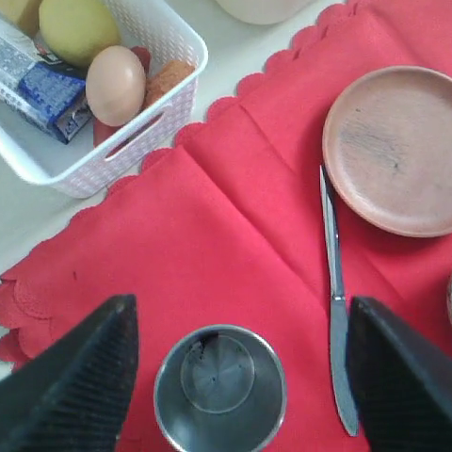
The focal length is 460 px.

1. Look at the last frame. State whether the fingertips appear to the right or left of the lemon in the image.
right
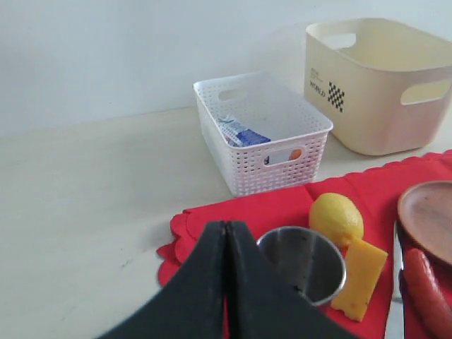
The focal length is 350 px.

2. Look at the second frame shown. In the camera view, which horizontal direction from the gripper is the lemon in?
right
